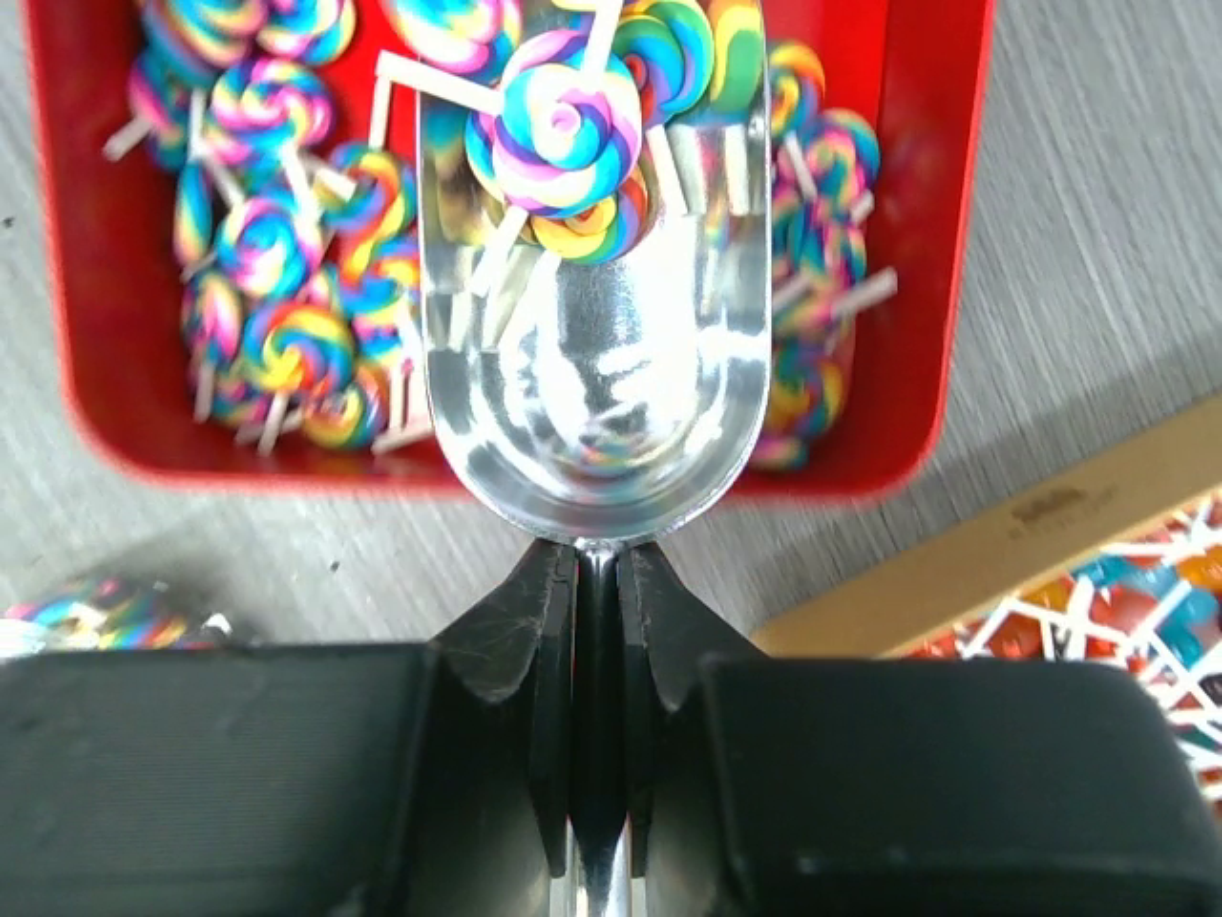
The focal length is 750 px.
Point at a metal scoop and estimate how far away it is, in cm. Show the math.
Location: (604, 425)
Opposite edges: (432, 405), (766, 395)
Apparent size = √((766 − 432)² + (405 − 395)²) = 334 px
Physical size ≈ 5.6 cm
Depth = focal length × physical size ÷ apparent size = 750 × 5.6 ÷ 334 = 12.6 cm
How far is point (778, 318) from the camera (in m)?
0.195
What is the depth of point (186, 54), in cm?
17.6
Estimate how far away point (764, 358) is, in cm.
12.6
